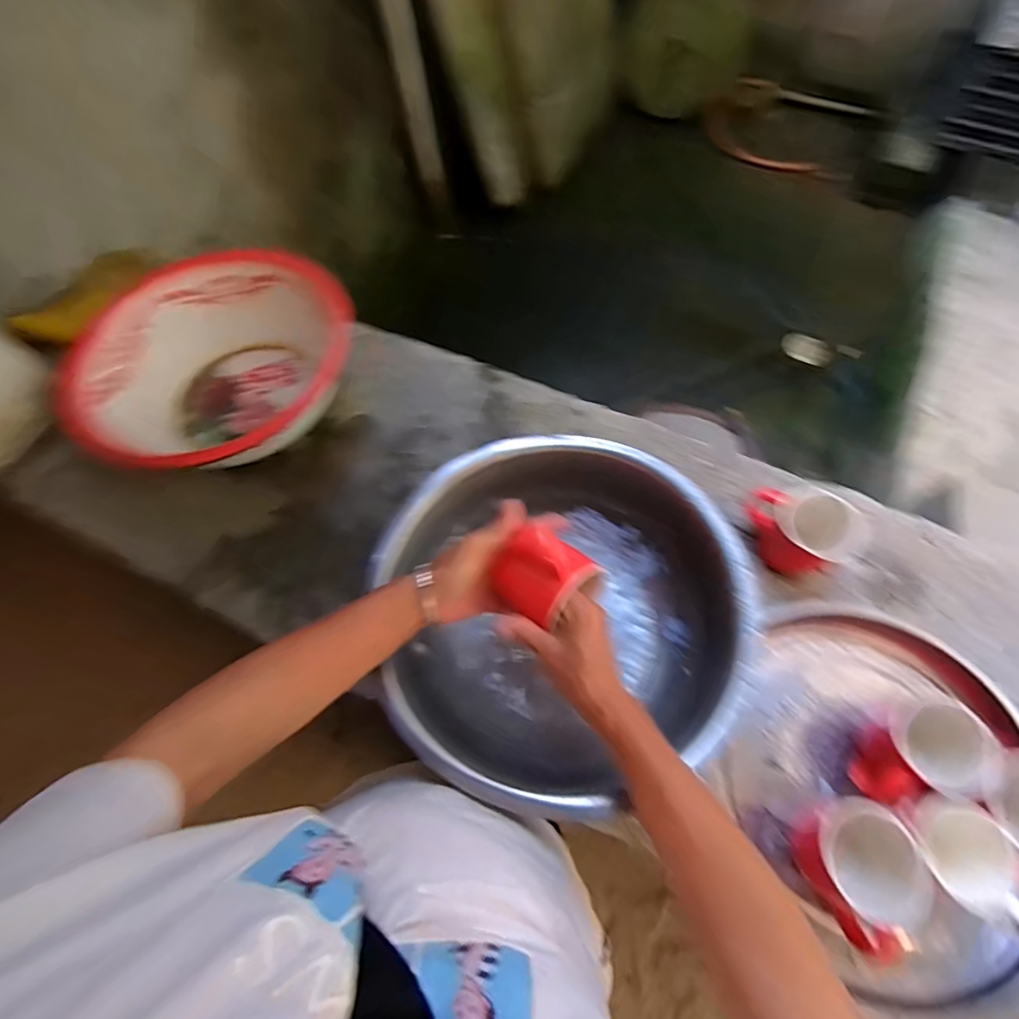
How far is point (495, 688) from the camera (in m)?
0.475
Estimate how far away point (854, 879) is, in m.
0.400
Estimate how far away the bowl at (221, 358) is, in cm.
69.6
